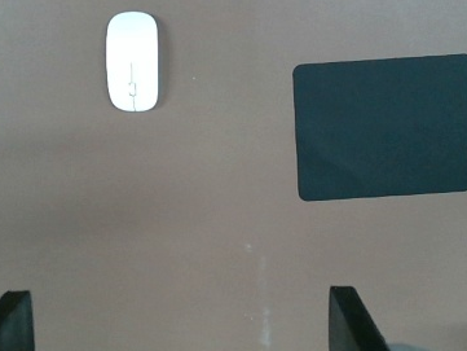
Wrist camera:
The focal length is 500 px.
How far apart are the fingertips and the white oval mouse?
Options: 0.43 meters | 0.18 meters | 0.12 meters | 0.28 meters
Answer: 0.43 meters
